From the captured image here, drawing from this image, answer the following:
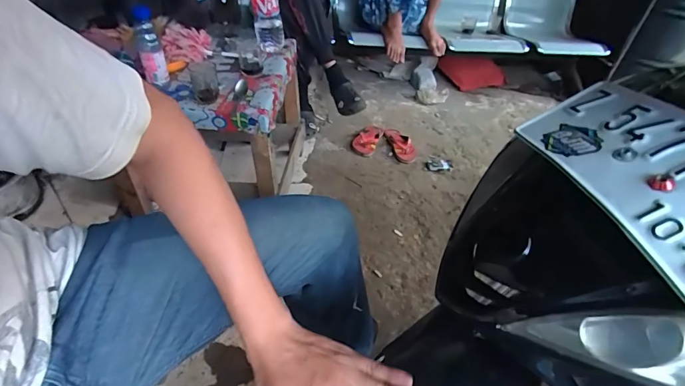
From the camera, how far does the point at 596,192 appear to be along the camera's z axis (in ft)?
1.149

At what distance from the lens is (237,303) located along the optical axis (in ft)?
1.372

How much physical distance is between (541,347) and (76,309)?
1.529ft

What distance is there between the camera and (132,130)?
336 mm

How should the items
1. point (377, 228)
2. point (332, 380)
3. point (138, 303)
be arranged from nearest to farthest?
point (332, 380), point (138, 303), point (377, 228)

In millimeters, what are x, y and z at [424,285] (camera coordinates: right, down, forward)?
(257, 290, 1267)

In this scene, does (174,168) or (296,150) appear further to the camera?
(296,150)

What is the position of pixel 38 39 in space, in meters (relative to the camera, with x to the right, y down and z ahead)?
(-0.197, -0.099, 0.262)

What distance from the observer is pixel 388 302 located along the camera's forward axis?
120.2 centimetres

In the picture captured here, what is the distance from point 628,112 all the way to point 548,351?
0.785 ft

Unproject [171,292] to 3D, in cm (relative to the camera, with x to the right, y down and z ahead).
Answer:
(-20.6, 12.0, 49.0)

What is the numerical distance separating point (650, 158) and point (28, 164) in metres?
0.496

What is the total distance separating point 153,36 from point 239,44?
342mm

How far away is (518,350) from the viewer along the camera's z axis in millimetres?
373

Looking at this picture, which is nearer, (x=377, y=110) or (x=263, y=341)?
(x=263, y=341)

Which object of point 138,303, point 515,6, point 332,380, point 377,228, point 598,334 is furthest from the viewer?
point 515,6

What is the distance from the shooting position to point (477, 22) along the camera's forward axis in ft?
7.598

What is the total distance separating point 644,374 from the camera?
12.00 inches

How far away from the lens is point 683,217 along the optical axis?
0.308 meters

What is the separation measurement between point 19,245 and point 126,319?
0.481ft

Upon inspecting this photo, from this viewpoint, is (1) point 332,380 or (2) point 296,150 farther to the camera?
(2) point 296,150

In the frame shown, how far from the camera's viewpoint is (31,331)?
0.387 meters

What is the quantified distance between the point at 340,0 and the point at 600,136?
5.955 ft
